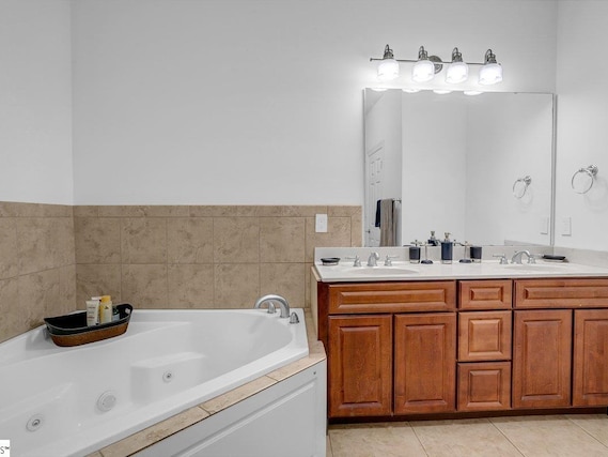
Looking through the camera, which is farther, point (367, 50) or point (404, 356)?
point (367, 50)

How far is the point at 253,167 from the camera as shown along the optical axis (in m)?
2.40

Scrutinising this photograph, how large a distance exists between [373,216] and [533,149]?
4.01 ft

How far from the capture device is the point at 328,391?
1.93 metres

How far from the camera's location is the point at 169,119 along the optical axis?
236cm

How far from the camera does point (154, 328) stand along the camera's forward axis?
215 cm

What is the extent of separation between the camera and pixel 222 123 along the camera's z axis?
2380 mm

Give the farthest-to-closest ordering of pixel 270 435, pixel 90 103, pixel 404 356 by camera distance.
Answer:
pixel 90 103
pixel 404 356
pixel 270 435

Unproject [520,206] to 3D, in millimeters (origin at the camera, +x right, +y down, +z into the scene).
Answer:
(1494, -155, 2571)

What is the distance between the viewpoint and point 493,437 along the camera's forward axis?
1921 millimetres

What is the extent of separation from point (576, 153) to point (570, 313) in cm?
105

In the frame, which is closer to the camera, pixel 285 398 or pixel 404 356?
pixel 285 398

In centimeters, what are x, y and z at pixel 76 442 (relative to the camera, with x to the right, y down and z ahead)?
(-62, 58, 99)

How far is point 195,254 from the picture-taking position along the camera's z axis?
7.76ft

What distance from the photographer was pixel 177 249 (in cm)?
235

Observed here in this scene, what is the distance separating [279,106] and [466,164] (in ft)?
4.27

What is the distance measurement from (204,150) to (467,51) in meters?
1.88

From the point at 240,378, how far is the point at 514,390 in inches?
60.8

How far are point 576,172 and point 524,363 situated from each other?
124cm

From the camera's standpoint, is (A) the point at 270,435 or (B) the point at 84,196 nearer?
(A) the point at 270,435

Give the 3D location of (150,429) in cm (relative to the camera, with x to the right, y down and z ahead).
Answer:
(-46, 60, 109)

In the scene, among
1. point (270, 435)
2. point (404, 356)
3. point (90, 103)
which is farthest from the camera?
point (90, 103)

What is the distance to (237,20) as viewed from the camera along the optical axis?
2368 mm
